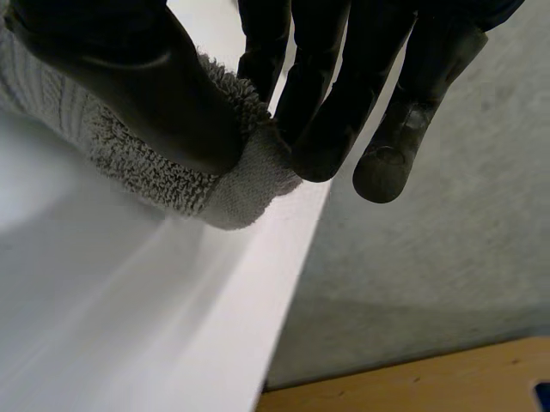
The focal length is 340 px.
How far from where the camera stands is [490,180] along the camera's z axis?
611mm

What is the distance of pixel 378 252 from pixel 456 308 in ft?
0.714

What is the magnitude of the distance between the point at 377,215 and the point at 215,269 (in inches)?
19.99

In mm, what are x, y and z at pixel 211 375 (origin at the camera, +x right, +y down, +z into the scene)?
(-44, 127, 247)

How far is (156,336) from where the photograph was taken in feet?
0.712

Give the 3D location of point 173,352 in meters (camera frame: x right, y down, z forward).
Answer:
(-0.066, 0.100, 0.224)

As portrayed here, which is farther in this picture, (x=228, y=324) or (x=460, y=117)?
(x=460, y=117)

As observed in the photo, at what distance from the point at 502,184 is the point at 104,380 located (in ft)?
2.212

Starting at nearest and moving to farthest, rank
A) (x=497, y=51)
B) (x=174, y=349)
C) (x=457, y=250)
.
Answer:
(x=174, y=349)
(x=497, y=51)
(x=457, y=250)

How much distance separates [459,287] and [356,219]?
26.9cm

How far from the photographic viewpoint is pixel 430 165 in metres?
0.631

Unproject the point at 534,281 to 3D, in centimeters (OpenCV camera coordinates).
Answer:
(52.1, 15.5, 66.6)

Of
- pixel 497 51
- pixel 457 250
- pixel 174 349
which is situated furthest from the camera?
pixel 457 250

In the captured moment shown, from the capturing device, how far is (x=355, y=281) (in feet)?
2.625

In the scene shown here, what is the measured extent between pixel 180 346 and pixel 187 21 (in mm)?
373

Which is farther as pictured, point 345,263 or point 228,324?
point 345,263

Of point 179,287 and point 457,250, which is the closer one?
point 179,287

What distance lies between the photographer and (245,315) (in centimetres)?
29.1

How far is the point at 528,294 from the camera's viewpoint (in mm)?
682

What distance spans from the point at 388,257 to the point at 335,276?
13.8cm

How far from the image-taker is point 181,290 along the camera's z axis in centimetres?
24.0

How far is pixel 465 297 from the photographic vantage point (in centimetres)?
73.0

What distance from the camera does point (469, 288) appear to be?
71.7 centimetres
